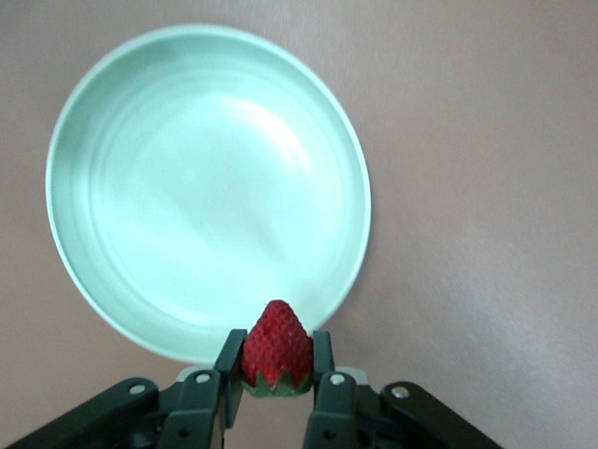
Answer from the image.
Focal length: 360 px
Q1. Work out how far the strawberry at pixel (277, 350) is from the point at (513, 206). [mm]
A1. 173 millimeters

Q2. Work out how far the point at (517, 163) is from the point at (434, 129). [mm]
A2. 53 millimeters

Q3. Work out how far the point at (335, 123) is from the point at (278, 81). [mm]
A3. 42 millimeters

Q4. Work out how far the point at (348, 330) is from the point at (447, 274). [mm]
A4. 74 millimeters

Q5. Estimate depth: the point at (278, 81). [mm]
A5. 210 millimeters

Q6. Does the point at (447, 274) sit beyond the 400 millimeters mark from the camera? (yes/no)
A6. no

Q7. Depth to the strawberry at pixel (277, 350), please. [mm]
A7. 132 millimeters

